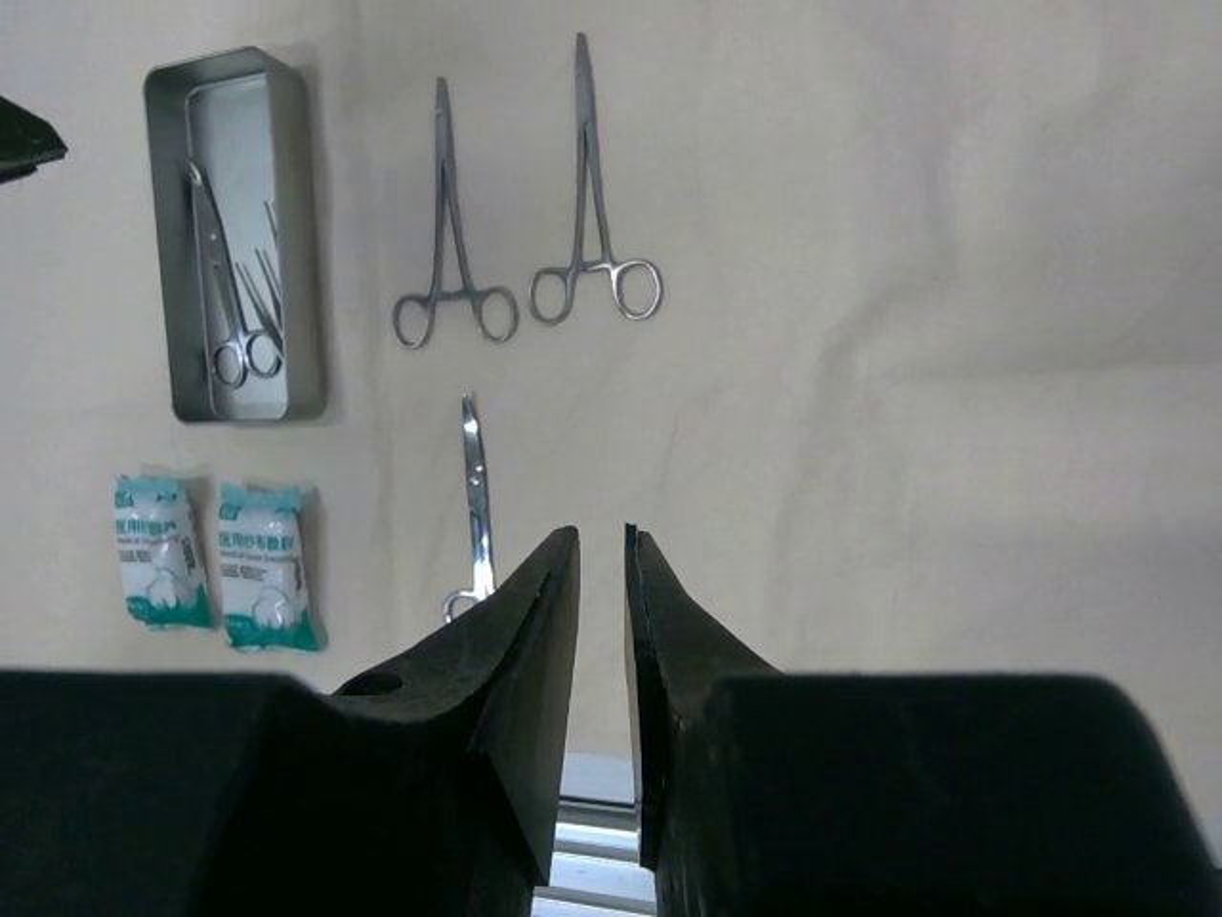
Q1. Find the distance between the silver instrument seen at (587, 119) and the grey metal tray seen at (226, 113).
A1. Roughly 227 millimetres

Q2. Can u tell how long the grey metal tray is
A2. Roughly 209 millimetres

